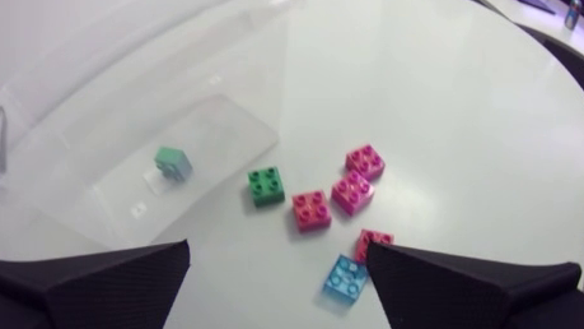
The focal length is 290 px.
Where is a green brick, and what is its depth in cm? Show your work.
Position in the image: (265, 177)
Edges: (262, 170), (270, 203)
Size in the image = sqrt((270 - 262)^2 + (203 - 170)^2) = 34 px
True size ≈ 3.5 cm
Depth = focal length * true size / size in the image = 290 * 3.5 / 34 = 29.9 cm
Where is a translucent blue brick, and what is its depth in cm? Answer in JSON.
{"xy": [346, 278], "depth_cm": 22.7}
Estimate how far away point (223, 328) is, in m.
0.227
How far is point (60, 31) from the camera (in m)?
0.387
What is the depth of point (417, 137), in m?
0.333
